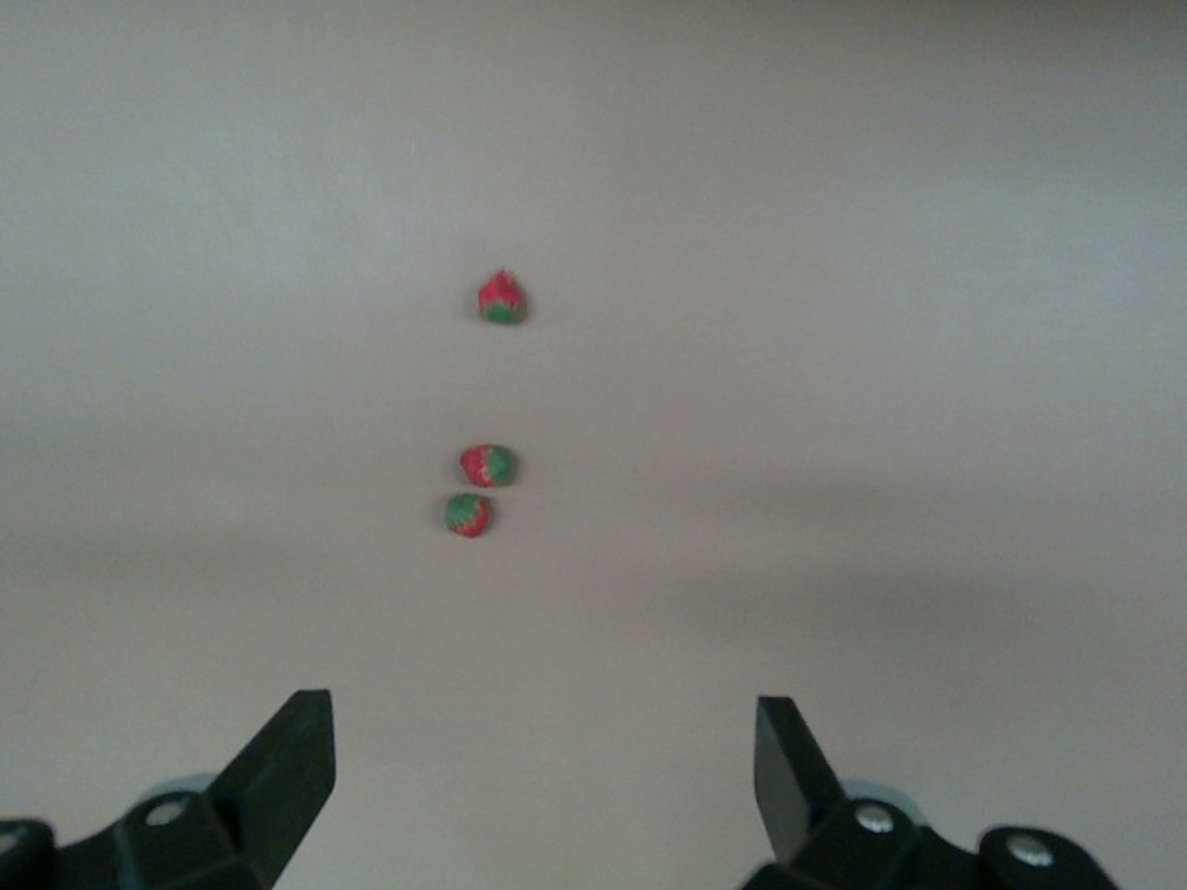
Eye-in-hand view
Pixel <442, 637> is 0.0 centimetres above the work surface.
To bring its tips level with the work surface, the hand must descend 37.0 centimetres.
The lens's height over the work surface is 52.0 centimetres.
